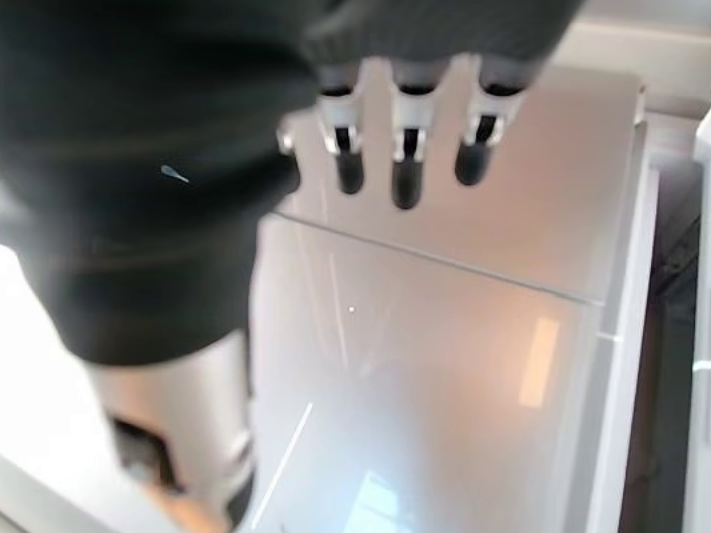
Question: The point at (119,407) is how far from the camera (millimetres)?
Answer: 64

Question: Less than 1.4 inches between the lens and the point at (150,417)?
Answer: nope

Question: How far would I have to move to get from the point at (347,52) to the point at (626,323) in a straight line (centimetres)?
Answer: 61.4

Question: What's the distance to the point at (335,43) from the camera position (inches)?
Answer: 2.5

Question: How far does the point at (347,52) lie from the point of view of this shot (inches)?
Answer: 2.6

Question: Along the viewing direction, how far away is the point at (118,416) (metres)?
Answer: 0.065

